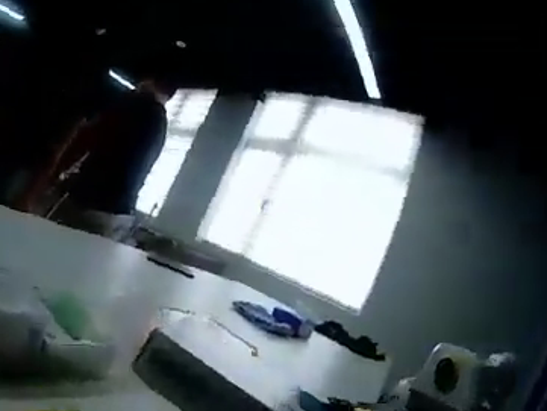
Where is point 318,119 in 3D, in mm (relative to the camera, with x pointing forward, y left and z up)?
(3144, -470, 876)

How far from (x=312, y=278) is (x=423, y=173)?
130.2 cm

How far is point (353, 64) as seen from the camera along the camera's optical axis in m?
2.979

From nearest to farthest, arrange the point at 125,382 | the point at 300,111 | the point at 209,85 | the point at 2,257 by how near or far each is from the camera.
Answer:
the point at 125,382 < the point at 2,257 < the point at 300,111 < the point at 209,85

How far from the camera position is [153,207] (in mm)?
3676

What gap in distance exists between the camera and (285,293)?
2.639 meters

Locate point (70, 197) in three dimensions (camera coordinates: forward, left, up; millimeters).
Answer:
(1197, 870, 66)

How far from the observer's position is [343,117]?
3.030 m

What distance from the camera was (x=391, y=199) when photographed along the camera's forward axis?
2.556m

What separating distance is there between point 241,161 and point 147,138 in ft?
6.591

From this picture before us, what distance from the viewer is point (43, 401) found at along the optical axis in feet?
0.498

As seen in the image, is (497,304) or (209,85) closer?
(497,304)

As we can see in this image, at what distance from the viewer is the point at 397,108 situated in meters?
2.805

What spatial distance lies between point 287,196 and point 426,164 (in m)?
1.309

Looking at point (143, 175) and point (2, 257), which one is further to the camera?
point (143, 175)

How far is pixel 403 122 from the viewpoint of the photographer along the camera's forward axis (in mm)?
2736

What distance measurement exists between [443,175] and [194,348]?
2.719 metres

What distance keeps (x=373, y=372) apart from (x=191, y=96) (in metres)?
4.034

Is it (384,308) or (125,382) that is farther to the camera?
(384,308)

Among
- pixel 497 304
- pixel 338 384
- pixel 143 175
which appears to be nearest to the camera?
pixel 338 384

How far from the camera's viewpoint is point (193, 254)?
9.697ft

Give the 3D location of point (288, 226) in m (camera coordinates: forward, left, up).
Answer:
(2.874, -0.135, -0.188)

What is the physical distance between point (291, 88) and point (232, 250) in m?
1.872
